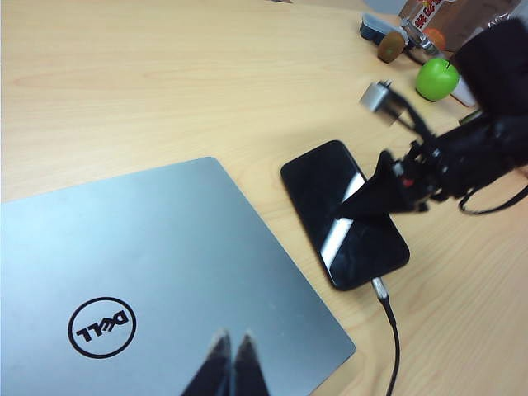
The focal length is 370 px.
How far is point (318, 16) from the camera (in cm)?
84.3
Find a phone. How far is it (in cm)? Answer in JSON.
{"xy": [360, 249], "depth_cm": 37.3}
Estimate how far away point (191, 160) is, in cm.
36.7
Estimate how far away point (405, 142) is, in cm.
62.4
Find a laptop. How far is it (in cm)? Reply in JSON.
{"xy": [127, 268], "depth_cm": 27.3}
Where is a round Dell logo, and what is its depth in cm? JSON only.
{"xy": [101, 326], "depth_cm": 24.2}
